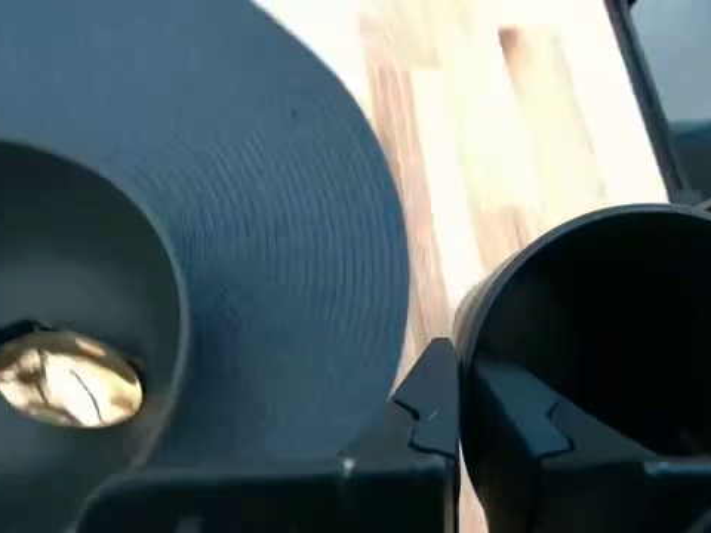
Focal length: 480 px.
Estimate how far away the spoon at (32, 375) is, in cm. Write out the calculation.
Real span ≈ 3.3 cm
Edges: (22, 412), (46, 328)
Apparent span = sqrt((46 - 22)^2 + (412 - 328)^2) = 87 px
Distance from the camera = focal length * real span / apparent span = 480 * 3.3 / 87 = 18.2 cm
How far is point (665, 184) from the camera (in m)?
0.311
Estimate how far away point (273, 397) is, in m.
0.226
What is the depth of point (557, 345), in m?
0.156
